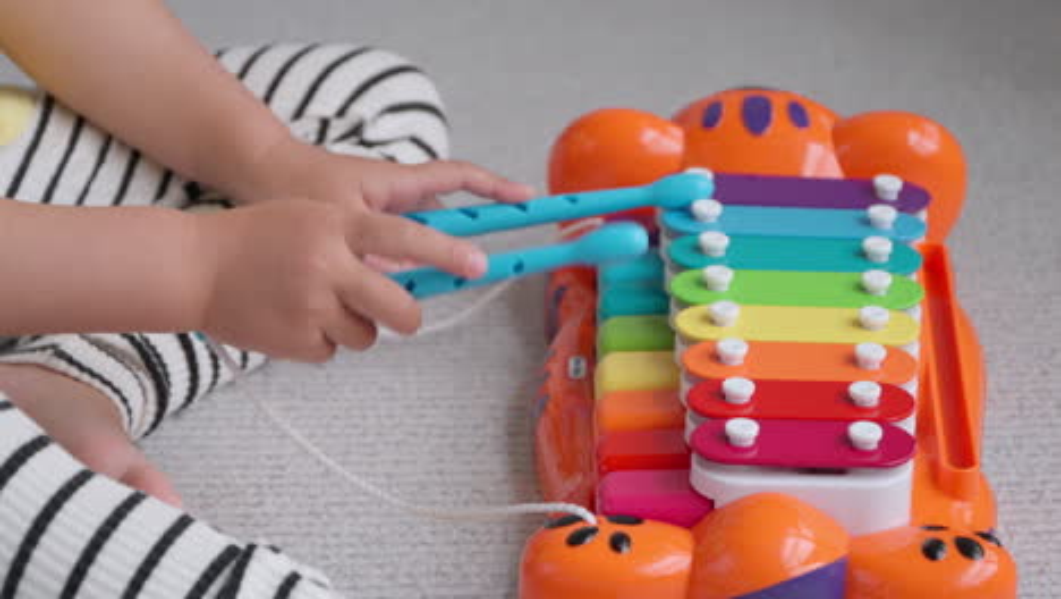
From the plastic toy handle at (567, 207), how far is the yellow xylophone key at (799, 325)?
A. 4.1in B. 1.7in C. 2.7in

A

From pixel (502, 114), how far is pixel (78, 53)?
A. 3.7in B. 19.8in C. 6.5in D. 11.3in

D

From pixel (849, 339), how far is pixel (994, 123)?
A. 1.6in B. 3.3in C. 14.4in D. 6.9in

C

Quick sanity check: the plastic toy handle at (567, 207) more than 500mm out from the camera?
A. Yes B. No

A

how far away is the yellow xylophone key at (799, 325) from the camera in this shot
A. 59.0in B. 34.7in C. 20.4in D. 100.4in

B

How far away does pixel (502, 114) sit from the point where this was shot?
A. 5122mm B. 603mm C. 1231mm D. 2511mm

C

